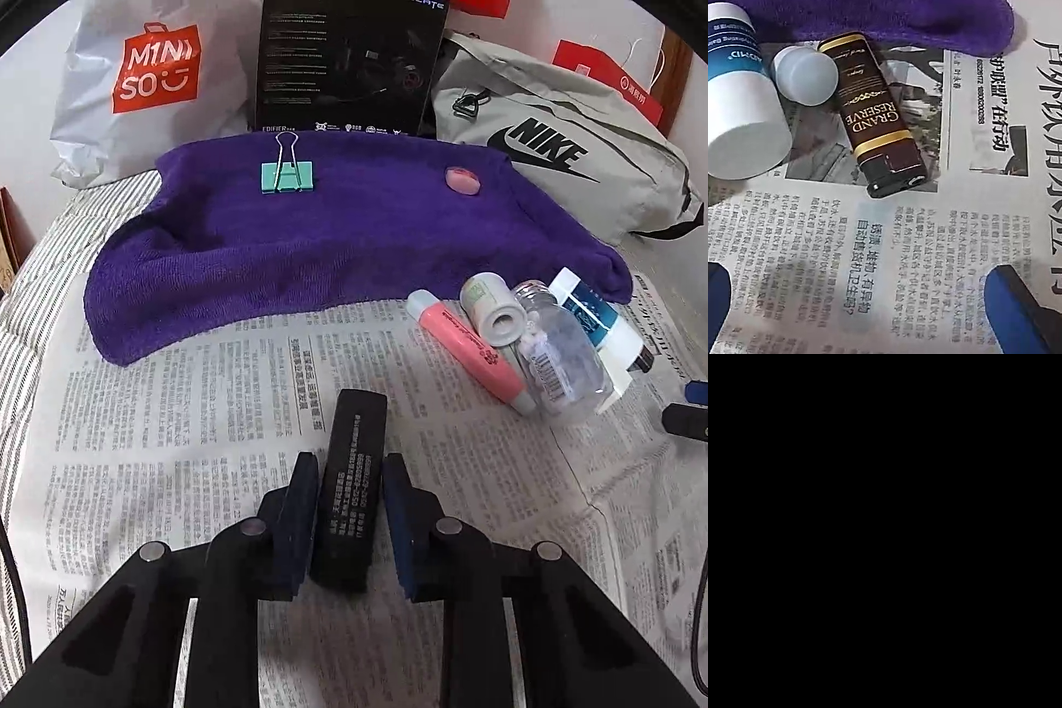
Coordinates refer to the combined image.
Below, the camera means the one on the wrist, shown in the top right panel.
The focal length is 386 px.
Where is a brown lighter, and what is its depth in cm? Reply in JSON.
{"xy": [878, 117], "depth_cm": 14.8}
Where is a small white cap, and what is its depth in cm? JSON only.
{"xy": [806, 73], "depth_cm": 14.6}
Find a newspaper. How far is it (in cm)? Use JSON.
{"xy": [913, 305], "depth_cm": 12.3}
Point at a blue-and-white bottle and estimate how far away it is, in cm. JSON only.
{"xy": [731, 92], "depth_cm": 13.2}
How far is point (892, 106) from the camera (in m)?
0.151
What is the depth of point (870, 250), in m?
0.135
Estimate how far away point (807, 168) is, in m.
0.153
